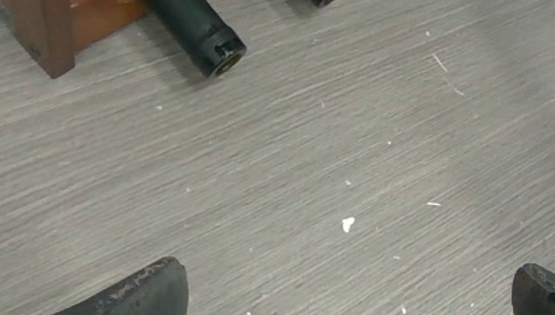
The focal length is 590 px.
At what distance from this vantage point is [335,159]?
37.5 cm

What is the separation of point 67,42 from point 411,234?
0.745 ft

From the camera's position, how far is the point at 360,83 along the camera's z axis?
0.404 m

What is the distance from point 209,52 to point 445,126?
0.572ft

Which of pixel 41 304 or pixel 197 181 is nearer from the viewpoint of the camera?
pixel 41 304

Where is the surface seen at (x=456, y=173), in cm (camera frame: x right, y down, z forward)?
(12.5, 1.1, 39.5)

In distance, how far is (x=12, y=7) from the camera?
328 millimetres

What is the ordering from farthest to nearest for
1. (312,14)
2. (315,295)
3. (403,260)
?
(312,14)
(403,260)
(315,295)

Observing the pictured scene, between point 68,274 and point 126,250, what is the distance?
3.0cm

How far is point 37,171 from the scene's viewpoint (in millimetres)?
326

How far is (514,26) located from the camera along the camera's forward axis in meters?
0.467

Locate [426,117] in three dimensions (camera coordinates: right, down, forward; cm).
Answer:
(10.6, -2.8, 40.7)

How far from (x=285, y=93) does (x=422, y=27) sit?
5.11 inches

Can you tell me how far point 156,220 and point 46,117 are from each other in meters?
0.081

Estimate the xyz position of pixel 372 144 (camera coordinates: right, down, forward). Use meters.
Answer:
(0.064, -0.008, 0.387)

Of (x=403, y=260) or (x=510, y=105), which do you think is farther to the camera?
(x=510, y=105)

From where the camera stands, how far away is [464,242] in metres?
0.375

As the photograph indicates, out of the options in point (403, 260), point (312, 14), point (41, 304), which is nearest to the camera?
point (41, 304)

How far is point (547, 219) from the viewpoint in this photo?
0.401 meters

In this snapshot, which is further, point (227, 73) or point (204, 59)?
point (227, 73)

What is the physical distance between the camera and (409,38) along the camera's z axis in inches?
16.95

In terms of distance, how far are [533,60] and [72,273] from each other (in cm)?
37.2

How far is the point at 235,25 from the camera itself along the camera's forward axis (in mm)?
395
